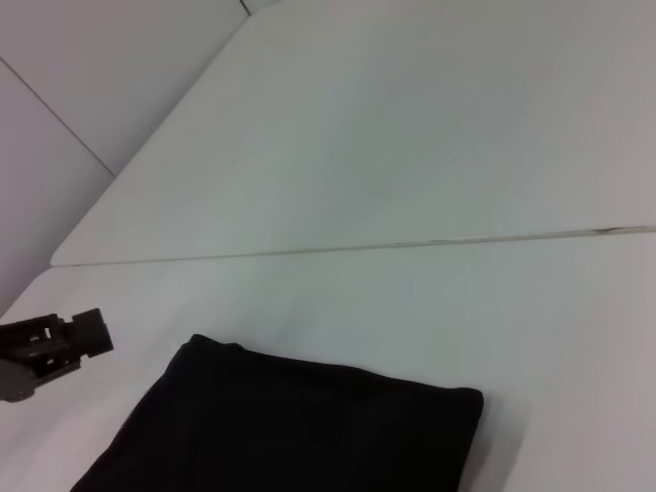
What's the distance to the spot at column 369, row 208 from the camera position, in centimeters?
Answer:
50.9 centimeters
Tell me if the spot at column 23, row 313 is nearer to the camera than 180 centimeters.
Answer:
yep
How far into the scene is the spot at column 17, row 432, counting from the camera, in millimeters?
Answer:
558 millimeters
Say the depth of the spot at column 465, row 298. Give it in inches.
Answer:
15.2 inches
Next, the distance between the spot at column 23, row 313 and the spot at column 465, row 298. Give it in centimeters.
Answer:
57.8 centimeters
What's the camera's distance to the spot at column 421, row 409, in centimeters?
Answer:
34.2 centimeters
